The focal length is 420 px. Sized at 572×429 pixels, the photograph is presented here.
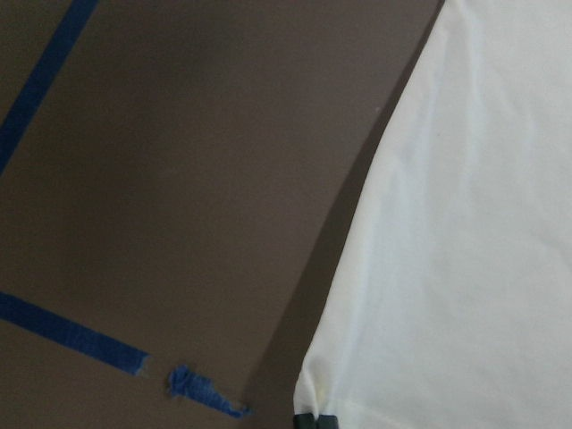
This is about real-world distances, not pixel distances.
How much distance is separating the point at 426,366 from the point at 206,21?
182 mm

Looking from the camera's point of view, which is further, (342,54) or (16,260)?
(342,54)

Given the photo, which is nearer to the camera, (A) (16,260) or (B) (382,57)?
(A) (16,260)

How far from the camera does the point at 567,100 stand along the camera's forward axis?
7.74 inches

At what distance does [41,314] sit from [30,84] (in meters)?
0.099

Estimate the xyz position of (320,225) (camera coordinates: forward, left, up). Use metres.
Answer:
(0.180, -0.015, -0.004)

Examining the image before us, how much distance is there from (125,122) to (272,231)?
80mm

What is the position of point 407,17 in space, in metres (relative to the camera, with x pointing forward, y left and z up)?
(0.198, -0.058, 0.095)

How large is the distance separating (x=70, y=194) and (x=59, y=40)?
0.230ft

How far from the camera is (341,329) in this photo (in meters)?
0.170

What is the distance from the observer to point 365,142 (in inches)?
7.35

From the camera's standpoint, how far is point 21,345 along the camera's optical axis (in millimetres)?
164

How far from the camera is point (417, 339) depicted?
0.176 metres

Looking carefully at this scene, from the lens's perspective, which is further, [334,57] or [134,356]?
[334,57]

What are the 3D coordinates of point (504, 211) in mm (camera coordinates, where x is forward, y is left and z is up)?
(187, -98, 3)

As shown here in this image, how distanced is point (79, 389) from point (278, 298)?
0.281 ft

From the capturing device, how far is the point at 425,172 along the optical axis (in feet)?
0.612

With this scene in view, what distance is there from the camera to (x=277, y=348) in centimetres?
17.1

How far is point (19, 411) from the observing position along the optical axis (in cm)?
16.0

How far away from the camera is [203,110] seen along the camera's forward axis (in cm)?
18.5
